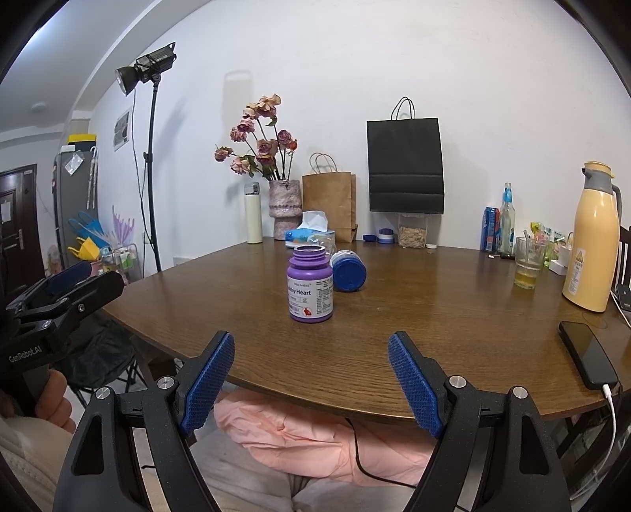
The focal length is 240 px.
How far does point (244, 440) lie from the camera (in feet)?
0.814

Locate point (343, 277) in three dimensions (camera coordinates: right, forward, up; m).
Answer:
(0.055, 0.419, -0.016)

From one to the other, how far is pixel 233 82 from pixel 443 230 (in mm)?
1220

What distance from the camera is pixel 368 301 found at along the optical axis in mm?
393

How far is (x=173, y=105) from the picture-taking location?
3.611 feet

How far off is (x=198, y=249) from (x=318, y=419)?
128.0 cm

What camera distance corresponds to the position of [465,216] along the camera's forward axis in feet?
2.495

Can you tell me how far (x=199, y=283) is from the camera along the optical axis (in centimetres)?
48.8

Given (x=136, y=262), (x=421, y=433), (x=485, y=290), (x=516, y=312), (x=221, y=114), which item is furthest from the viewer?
(x=136, y=262)

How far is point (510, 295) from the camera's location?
0.366 meters

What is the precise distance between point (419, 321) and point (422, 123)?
2.111 feet

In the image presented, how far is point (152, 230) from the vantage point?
0.930 meters

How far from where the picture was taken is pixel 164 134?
3.883 feet

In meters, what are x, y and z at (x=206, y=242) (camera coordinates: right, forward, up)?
(-0.595, 1.265, 0.144)

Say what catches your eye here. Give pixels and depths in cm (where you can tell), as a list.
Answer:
- blue-lidded bottle (348, 271): 41.6 cm
- brown table (434, 335): 27.7 cm
- phone (587, 355)

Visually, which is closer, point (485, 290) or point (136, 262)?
point (485, 290)

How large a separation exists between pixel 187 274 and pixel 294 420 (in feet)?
1.461

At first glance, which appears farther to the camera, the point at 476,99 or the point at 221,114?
the point at 221,114
